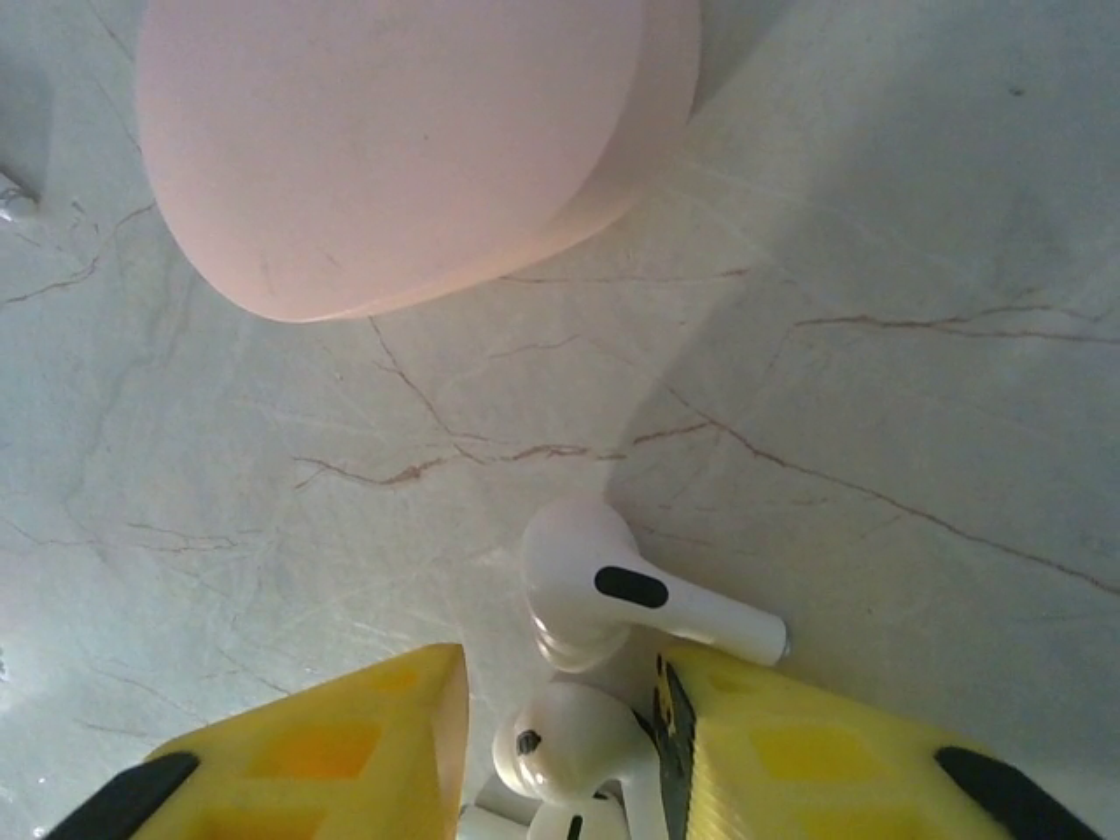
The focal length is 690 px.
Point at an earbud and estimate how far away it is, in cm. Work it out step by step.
Pixel: (578, 739)
Edge pixels: (575, 802), (615, 699)
Size in the image = sqrt((615 - 575)**2 + (802 - 699)**2) = 110 px
Physical size ~ 1.4 cm
Distance = focal length * physical size / size in the image = 690 * 1.4 / 110 = 8.8 cm
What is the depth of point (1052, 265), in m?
0.063
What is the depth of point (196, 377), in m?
0.118
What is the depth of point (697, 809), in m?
0.069
